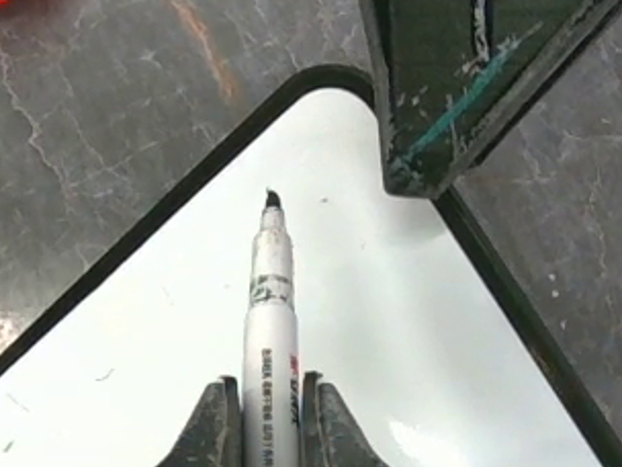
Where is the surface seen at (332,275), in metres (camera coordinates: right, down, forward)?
(0.005, 0.011, 0.229)

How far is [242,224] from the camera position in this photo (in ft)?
0.791

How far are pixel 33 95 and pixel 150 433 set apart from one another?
18.1cm

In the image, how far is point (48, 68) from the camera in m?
0.386

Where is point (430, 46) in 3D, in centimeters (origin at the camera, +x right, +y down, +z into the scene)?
(2.4, -3.7, 18.0)

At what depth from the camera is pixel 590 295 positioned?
1.251 feet

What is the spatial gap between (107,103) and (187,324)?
16.3cm

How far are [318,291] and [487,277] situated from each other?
0.151 ft

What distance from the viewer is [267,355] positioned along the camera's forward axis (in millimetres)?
146

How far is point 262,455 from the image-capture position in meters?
0.103

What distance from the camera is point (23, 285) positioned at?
1.171ft

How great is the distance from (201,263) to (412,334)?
0.065m

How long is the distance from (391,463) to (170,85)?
22.1cm

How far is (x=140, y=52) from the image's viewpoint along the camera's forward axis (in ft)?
1.289

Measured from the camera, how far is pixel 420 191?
194mm

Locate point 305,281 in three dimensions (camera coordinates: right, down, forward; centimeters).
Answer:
(-0.1, 1.3, 23.3)

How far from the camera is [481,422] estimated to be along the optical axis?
0.700ft

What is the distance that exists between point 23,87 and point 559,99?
237 mm
